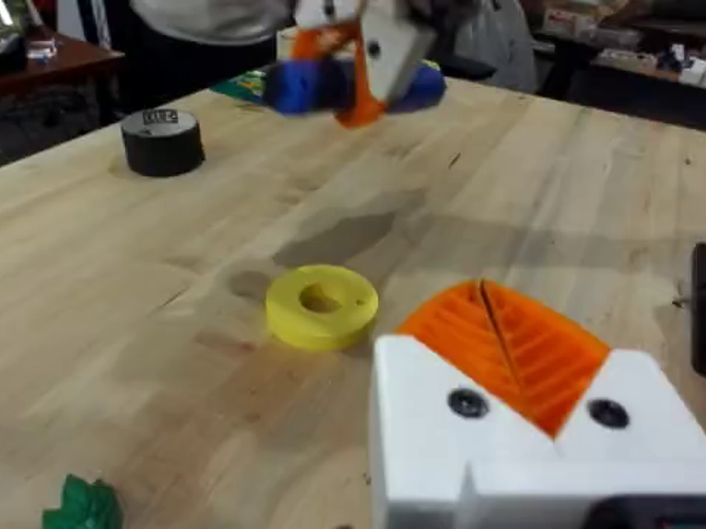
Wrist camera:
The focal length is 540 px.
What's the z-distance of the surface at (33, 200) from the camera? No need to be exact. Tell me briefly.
Maybe 0.54m.

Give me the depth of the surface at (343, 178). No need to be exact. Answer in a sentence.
That's 0.63m.

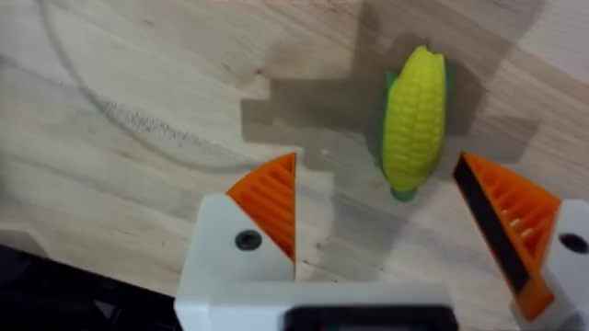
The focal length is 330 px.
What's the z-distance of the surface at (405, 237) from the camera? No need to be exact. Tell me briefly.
Maybe 0.26m.

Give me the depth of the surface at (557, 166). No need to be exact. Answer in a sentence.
That's 0.22m.

